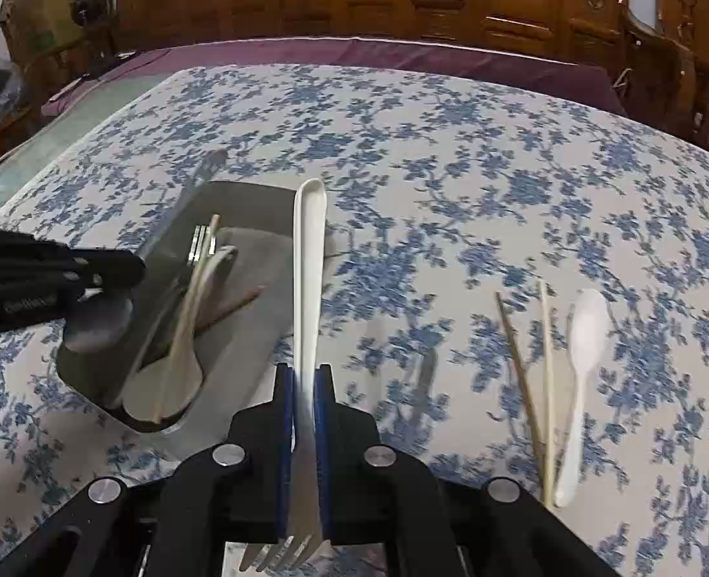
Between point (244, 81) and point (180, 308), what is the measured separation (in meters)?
0.505

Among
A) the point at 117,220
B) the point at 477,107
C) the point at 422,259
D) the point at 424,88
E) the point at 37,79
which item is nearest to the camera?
the point at 422,259

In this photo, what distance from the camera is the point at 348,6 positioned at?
1071 mm

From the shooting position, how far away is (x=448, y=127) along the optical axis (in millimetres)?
459

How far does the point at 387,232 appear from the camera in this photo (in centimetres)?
34.2

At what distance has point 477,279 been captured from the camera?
0.997 feet

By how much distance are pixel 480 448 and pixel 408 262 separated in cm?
15.7

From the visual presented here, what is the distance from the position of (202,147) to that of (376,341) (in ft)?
1.190

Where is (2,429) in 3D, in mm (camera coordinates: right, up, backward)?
(-294, -126, -223)

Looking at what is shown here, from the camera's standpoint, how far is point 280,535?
2.64 inches

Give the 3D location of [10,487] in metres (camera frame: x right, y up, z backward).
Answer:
(-0.260, -0.161, -0.193)

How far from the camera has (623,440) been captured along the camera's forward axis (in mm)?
209

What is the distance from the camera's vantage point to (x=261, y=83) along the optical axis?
602 mm

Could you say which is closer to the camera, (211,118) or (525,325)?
(525,325)

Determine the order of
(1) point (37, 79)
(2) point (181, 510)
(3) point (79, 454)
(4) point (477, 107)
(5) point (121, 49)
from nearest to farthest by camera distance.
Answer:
1. (2) point (181, 510)
2. (3) point (79, 454)
3. (4) point (477, 107)
4. (1) point (37, 79)
5. (5) point (121, 49)

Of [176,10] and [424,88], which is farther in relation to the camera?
[176,10]

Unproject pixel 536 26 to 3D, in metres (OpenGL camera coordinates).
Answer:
(0.567, 0.754, -0.896)

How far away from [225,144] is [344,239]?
9.77 inches

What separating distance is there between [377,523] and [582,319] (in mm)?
249

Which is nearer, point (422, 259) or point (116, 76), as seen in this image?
point (422, 259)

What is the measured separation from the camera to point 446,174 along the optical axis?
1.293 feet

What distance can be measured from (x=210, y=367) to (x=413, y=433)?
5.75 inches

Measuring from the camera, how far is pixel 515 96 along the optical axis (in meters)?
0.518
